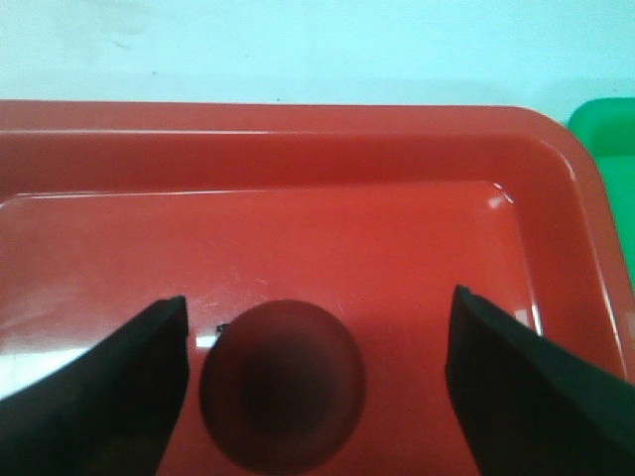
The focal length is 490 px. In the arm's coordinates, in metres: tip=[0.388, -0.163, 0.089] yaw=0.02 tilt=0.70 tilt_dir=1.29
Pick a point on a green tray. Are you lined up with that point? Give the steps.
Green tray: pixel (602, 123)
Where the gripper would land, going straight down: (294, 358)
Gap right in the image: about 0.141 m
Gap up in the image: about 0.106 m
Image right, in the arm's axes = (cos(yaw), sin(yaw)) = (cos(0.02), sin(0.02)) = (1.000, 0.020)
Image up, in the arm's axes = (-sin(yaw), cos(yaw)) = (-0.020, 1.000)
Move = gap right * image right + gap up * image up = 0.141 * (1.000, 0.020) + 0.106 * (-0.020, 1.000) = (0.139, 0.109) m
Goal = tip + move = (0.388, -0.163) + (0.139, 0.109) = (0.527, -0.054) m
Distance to move = sqrt(0.139^2 + 0.109^2) = 0.177 m
Lined up (within 0.02 m)? 0.177 >= 0.02, so no
